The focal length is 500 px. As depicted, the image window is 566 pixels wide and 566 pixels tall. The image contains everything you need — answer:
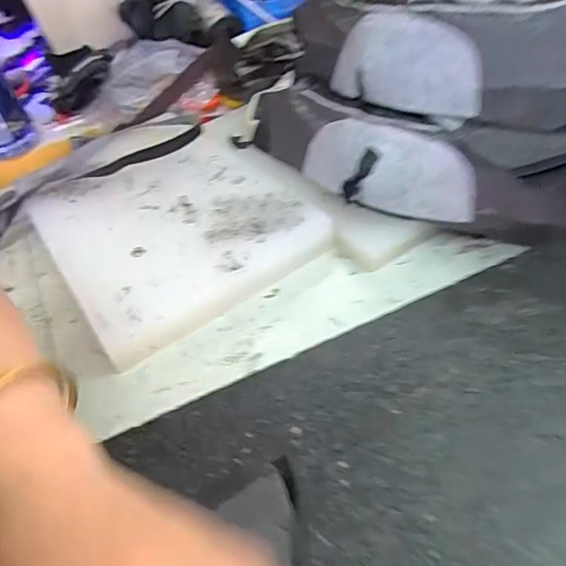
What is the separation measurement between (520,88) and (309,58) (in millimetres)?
208

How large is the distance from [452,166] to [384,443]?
7.97 inches

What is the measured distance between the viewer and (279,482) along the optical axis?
244mm

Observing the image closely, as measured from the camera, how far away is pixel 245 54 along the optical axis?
59.8 cm

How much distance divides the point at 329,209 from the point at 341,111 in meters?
0.077

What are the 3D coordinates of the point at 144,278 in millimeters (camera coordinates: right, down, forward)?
(-105, -3, 375)

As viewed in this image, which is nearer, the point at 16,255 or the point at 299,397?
the point at 299,397

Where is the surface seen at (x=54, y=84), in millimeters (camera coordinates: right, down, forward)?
(-309, -268, 661)

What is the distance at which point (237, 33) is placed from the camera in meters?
0.608

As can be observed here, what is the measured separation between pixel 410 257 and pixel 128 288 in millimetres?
216

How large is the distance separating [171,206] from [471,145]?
0.241 m

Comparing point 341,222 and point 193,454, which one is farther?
point 341,222

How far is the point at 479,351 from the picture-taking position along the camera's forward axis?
29.9 centimetres

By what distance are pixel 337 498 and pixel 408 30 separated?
29.9 cm

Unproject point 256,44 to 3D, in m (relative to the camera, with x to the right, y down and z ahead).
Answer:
(-0.033, -0.282, 0.599)

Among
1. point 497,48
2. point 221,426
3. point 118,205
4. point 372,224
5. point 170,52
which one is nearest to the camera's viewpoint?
point 221,426

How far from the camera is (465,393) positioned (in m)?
0.283

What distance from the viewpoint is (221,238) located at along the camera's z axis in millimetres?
397

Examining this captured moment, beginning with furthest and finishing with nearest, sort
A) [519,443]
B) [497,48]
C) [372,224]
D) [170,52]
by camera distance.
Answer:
[170,52], [372,224], [497,48], [519,443]

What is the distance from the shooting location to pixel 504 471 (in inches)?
9.83

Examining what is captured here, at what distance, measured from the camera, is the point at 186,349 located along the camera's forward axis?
361 mm

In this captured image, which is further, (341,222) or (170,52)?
(170,52)

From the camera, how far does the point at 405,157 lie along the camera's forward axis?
0.374 m
